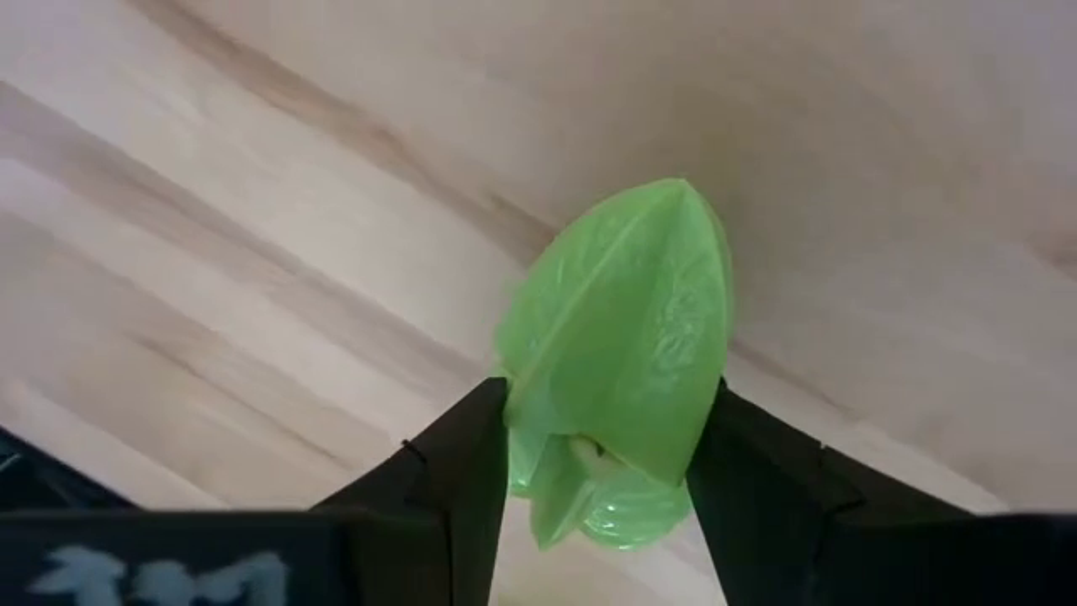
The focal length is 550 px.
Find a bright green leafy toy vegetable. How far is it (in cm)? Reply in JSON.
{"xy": [618, 318], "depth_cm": 8.8}
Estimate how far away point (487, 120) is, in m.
0.113
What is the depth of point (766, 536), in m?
0.070
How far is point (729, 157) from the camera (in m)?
0.106
